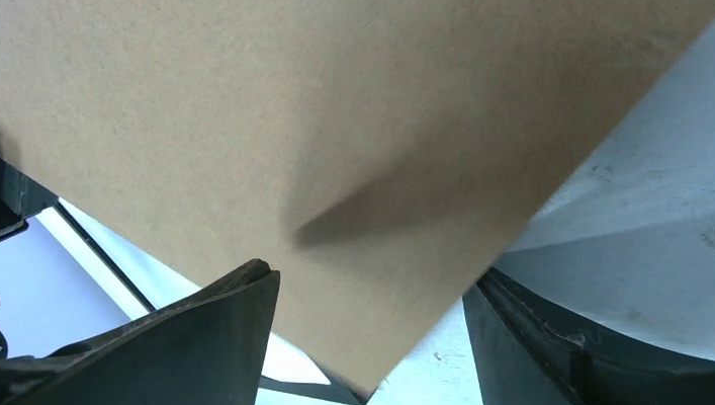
more distant: the point at <704, 41> or the point at <253, 86> = the point at <253, 86>
distance from camera to the point at <187, 175> = 17.7 cm
the point at <306, 304> distance to camera = 18.1 cm
viewer distance to the point at <109, 192> = 21.0 cm
real distance the point at <220, 238> to the point at <417, 265> = 8.8 cm
